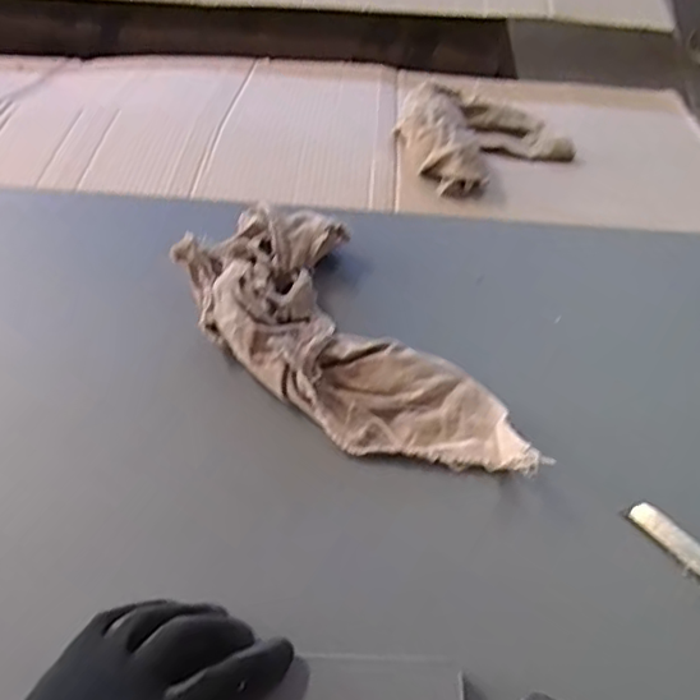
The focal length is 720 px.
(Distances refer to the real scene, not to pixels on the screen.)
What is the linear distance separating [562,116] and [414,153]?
0.231 metres

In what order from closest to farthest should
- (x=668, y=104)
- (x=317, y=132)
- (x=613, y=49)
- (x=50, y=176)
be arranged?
(x=50, y=176)
(x=317, y=132)
(x=668, y=104)
(x=613, y=49)

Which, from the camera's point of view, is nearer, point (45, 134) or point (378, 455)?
point (378, 455)

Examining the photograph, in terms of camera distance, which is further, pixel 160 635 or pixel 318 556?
pixel 318 556

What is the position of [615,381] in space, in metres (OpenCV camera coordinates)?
(0.281, 0.033, 0.762)

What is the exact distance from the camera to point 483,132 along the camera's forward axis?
2.564 feet

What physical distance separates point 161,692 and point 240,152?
529mm

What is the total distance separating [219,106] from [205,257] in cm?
31.5

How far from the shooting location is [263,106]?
0.801 meters

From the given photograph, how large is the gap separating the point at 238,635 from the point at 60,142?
21.48 inches

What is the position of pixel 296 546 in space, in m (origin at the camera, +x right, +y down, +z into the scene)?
(-0.035, 0.128, 0.471)

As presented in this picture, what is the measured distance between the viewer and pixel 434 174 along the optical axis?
2.259 ft

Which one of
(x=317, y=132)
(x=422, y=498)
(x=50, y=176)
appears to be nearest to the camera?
(x=422, y=498)

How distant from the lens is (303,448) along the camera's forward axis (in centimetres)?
49.1

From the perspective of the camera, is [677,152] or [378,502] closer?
[378,502]

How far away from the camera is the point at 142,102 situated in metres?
0.794

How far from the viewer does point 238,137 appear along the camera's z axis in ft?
2.452

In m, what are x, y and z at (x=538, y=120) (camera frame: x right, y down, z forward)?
(0.212, -0.257, 0.808)

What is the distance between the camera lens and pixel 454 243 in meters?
0.718

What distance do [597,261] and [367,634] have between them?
1.512 feet

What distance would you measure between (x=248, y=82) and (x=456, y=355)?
1.351ft

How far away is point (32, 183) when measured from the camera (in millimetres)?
667

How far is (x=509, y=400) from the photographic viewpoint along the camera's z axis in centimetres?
78.4
